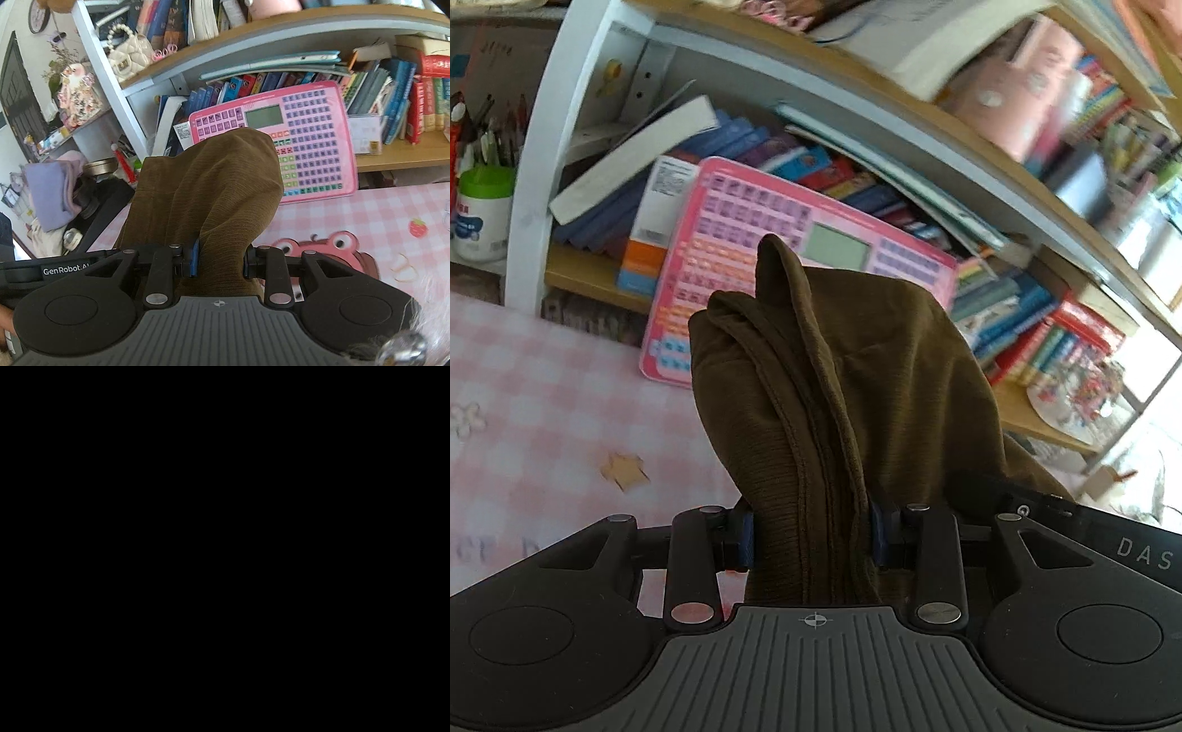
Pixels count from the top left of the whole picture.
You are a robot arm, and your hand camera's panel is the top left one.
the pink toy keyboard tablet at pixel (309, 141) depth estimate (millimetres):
346
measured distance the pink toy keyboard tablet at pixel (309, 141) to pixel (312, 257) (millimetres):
313
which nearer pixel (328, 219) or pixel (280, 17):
pixel (280, 17)
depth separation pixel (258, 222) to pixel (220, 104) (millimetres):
279
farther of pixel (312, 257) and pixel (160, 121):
pixel (160, 121)
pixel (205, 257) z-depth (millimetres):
111
